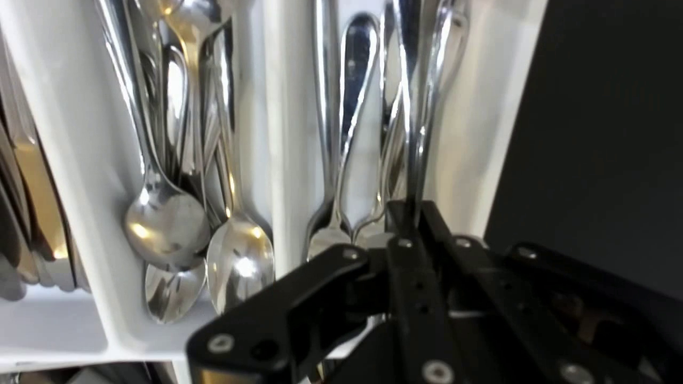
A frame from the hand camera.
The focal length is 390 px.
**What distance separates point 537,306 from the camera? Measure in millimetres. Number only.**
90

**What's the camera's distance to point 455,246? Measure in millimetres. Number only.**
127

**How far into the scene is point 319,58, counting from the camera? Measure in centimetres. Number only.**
18.3

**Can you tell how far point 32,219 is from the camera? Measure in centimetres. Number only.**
21.5

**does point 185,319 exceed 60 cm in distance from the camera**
No.

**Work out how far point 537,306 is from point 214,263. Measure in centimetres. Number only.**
17.9

